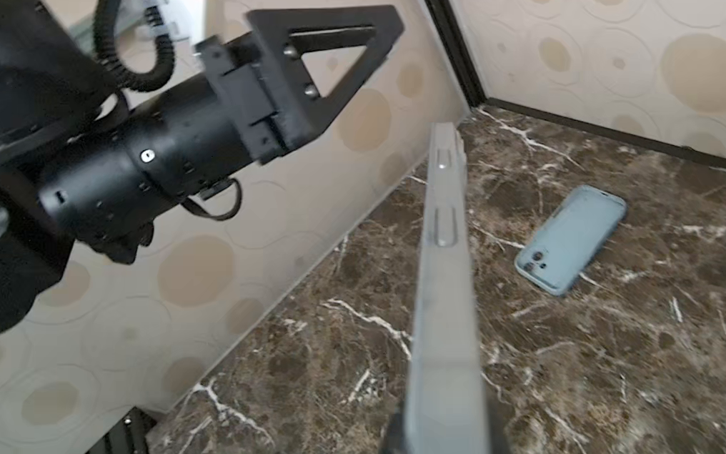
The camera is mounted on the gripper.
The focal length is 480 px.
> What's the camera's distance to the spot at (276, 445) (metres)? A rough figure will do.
approx. 0.63 m
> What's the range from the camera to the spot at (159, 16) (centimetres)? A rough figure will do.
approx. 28 cm
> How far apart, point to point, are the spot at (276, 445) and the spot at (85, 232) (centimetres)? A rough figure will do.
approx. 42 cm
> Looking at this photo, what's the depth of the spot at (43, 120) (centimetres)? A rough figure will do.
approx. 25 cm
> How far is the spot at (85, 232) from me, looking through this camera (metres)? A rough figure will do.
approx. 0.28 m
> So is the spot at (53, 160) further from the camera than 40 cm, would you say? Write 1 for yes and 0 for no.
0
